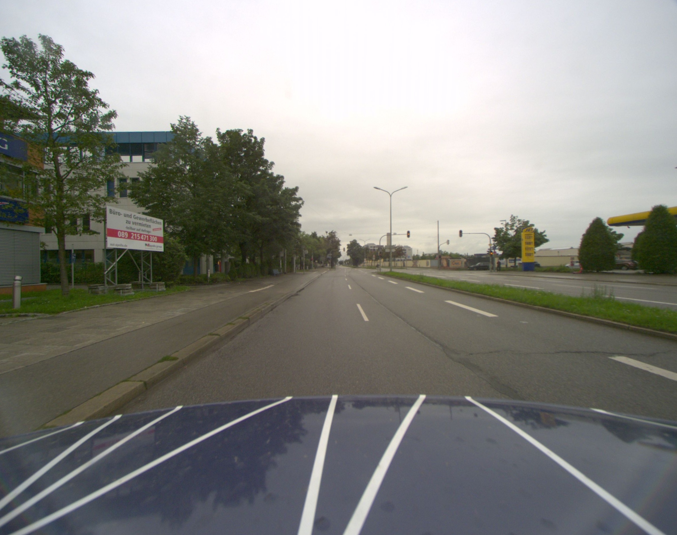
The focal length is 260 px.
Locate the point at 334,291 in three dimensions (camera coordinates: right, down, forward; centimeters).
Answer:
(-25, 149, 1634)

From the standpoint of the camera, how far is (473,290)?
11931 millimetres

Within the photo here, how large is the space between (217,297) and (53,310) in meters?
5.29

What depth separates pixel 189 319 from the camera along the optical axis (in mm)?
7416

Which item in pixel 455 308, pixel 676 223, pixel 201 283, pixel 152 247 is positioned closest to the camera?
pixel 455 308

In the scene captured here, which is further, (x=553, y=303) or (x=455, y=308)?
(x=455, y=308)

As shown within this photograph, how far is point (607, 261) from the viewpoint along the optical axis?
2485cm

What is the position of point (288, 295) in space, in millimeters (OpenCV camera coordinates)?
(-2637, 1469, 13667)

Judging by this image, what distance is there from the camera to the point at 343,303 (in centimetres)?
1099

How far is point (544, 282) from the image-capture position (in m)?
20.7

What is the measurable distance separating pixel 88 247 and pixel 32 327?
2669 cm

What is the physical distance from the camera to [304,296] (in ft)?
44.4

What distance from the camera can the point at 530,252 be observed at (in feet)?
114

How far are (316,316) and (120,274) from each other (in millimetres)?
16574

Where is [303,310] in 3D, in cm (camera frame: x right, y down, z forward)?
(-128, 157, 947)

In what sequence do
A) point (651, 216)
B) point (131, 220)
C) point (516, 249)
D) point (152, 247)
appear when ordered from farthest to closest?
1. point (516, 249)
2. point (651, 216)
3. point (152, 247)
4. point (131, 220)

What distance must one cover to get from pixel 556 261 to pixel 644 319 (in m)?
62.6

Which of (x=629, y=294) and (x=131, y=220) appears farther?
(x=629, y=294)

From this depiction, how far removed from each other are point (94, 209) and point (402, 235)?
3473cm

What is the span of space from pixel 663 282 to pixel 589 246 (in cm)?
863

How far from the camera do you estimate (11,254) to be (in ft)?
40.8

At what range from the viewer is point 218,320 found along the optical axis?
7.48 meters

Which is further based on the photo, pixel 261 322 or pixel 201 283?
pixel 201 283
